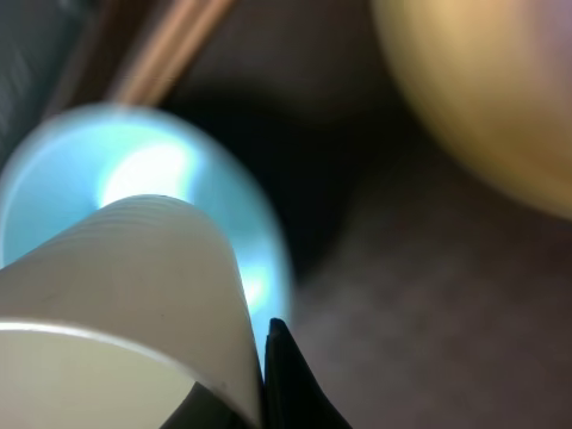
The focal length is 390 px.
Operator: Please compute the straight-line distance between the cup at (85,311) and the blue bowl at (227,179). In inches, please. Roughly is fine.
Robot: About 4in, straight-line.
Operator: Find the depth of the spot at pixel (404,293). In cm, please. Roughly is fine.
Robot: That's 17cm.
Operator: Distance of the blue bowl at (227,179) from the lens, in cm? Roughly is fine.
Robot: Around 17cm.
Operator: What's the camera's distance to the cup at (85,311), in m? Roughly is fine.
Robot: The depth is 0.06m.
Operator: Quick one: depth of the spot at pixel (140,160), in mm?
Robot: Looks like 165mm.
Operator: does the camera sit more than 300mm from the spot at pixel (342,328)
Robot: No
